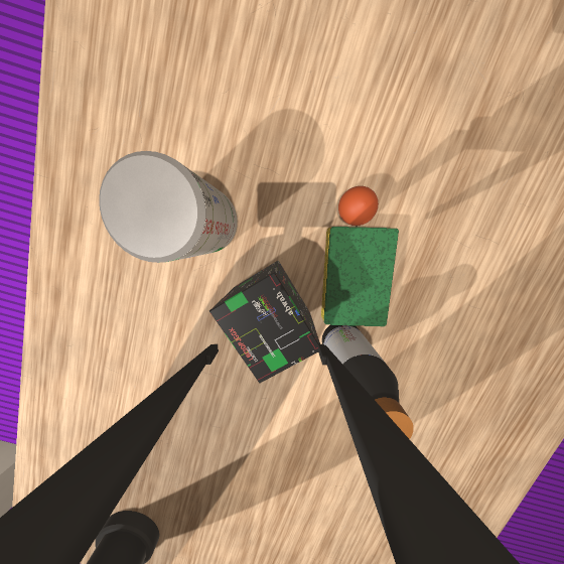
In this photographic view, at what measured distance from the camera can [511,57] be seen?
0.22 metres

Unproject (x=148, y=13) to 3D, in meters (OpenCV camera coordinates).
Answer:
(-0.132, -0.266, 0.217)

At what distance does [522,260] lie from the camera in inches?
10.19

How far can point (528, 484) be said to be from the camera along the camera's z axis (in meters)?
0.32

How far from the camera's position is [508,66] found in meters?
0.22

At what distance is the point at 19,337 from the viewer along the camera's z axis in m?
1.30

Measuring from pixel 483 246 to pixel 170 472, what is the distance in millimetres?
526

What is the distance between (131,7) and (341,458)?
588mm

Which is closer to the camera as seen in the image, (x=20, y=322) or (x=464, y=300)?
(x=464, y=300)

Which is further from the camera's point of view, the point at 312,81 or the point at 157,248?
the point at 312,81

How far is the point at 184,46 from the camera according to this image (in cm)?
22.2

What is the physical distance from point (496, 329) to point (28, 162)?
74.00 inches

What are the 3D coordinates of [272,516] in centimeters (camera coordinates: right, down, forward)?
(-1.5, 36.7, 34.3)

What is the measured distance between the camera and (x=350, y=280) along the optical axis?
241mm

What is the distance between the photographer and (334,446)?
31.5 centimetres

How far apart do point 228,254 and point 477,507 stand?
1.727ft

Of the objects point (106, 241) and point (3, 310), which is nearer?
point (106, 241)
